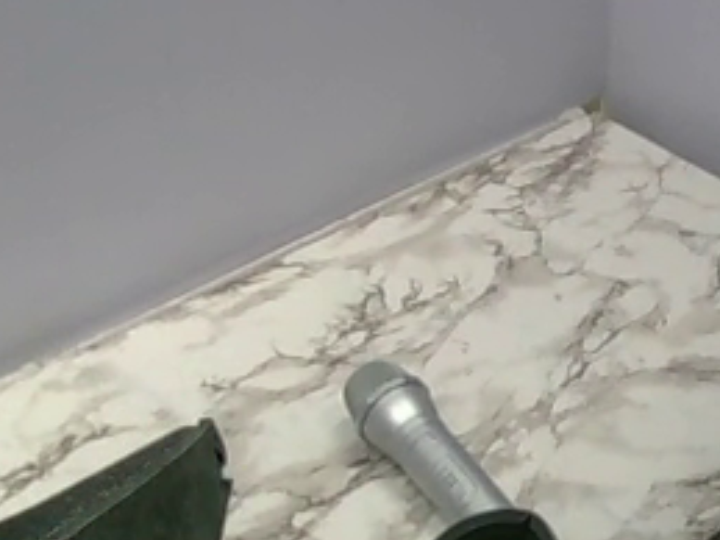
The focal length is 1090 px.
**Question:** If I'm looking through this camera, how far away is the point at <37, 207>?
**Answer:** about 70.9 cm

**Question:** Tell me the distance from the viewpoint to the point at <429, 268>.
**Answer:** about 81.4 cm

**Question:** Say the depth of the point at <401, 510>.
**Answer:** about 63.3 cm

